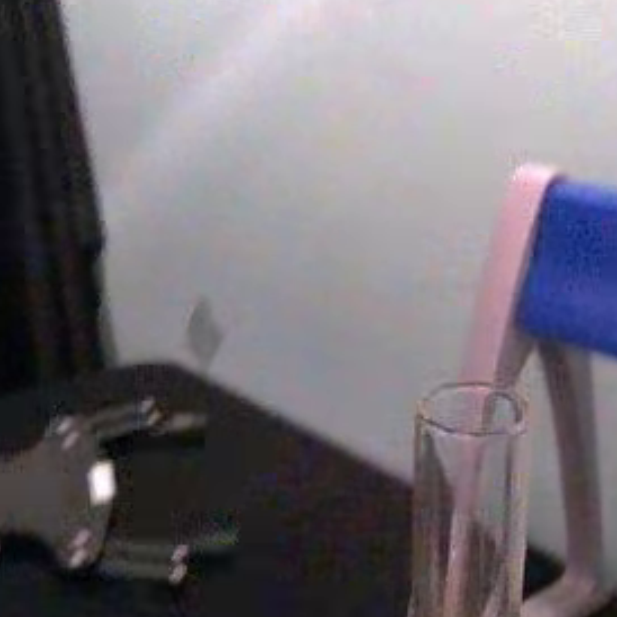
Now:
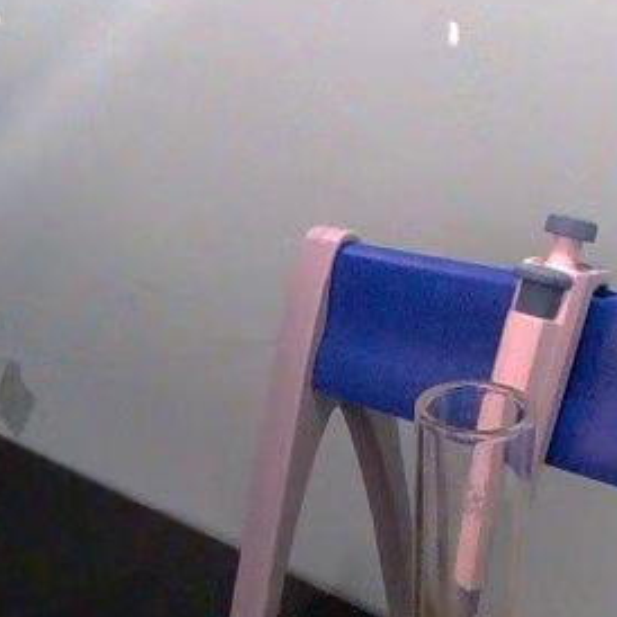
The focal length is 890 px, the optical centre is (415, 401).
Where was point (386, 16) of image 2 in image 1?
out of view
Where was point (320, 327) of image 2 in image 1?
[527, 266]
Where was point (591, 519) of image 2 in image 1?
out of view
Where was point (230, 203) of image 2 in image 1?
[422, 145]
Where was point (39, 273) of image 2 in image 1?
[231, 216]
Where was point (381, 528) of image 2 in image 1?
[569, 466]
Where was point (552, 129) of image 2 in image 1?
out of view
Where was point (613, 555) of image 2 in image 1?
out of view
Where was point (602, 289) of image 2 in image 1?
out of view
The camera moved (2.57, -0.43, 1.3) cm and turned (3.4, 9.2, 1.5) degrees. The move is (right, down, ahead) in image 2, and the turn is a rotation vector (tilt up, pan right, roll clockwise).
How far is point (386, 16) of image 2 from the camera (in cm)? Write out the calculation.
Match in image 1: out of view, so can't triangulate
Depth by eye ≈ 47.6 cm
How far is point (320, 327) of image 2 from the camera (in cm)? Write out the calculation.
Match in image 1: (527, 266)
Lens distortion: small
With the camera's turn undone = (527, 266) rotated by (-3.4, -9.2, -1.5) degrees = (380, 319)
Parallax in x = 380 − 320 = 60 px
Pixels from centre = 380 − 415 = -35 px
Depth = (focal length × move right − pixels from centre × move ahead) ÷ parallax = (890 × 2.57 − (-35) × 1.3) ÷ 60 = (2287.3 − (-45.5)) ÷ 60 = 2332.8 ÷ 60 = 38.9 cm
